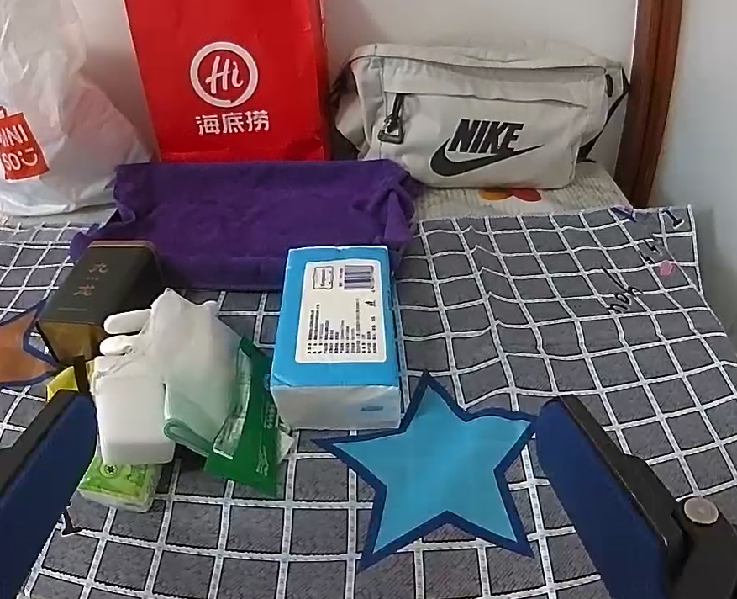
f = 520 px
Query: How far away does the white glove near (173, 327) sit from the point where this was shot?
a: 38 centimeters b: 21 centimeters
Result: a
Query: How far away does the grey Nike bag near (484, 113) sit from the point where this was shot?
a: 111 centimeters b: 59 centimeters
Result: b
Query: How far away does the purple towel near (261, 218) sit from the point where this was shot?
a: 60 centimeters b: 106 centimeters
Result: a
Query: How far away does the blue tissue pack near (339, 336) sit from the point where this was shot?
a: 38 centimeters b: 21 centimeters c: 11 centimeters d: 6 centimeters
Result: a
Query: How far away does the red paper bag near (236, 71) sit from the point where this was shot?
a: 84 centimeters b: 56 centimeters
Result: b
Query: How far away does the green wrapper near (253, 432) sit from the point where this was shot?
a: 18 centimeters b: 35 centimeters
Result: b
